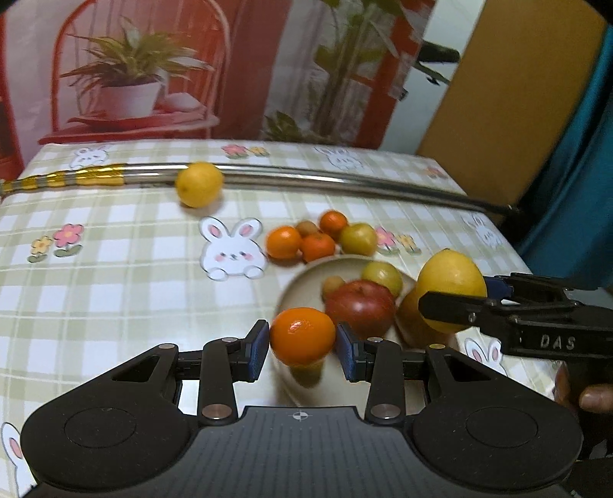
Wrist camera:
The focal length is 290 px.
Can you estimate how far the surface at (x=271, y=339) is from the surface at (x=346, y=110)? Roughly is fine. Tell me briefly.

The estimated distance from the surface at (x=271, y=339) to the surface at (x=346, y=110) is 72 cm.

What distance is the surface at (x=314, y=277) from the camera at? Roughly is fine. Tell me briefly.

The distance from the camera to the surface at (x=314, y=277) is 29 cm.

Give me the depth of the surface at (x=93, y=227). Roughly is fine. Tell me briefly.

The camera is separated from the surface at (x=93, y=227) by 27 cm.

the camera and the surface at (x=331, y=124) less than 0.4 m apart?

no

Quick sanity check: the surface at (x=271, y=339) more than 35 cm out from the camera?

no

